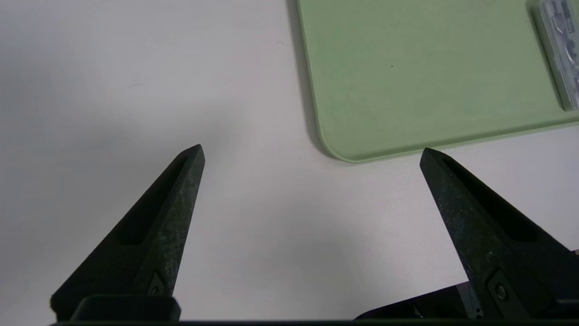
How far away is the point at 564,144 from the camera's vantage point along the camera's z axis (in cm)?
32.5

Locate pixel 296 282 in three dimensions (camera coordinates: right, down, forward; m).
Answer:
(0.007, 0.105, 0.261)

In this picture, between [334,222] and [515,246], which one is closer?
[515,246]

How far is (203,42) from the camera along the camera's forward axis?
0.247 meters

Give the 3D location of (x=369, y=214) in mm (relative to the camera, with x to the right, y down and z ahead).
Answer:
(76, 47, 276)

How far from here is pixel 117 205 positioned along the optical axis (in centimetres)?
23.2

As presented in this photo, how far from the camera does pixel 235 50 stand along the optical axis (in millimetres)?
253

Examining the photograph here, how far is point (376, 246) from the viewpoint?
27.7 cm

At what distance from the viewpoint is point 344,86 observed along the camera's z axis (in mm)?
271

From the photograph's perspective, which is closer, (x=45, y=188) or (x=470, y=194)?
(x=470, y=194)

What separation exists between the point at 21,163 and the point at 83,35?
10.9 centimetres

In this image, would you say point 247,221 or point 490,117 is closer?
point 247,221

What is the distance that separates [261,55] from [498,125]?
256mm

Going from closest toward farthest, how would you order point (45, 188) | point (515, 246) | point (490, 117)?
point (515, 246)
point (45, 188)
point (490, 117)

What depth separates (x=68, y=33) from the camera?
8.92 inches

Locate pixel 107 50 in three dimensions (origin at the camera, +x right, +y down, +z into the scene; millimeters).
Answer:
(-146, -92, 232)

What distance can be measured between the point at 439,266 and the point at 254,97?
245 millimetres

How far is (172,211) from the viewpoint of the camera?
86 mm

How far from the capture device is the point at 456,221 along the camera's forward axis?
97 millimetres

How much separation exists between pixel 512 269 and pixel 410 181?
0.223 metres

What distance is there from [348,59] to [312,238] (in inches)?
6.66

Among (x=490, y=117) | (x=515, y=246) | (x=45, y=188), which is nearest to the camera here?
(x=515, y=246)

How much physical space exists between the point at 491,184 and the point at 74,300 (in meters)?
0.356
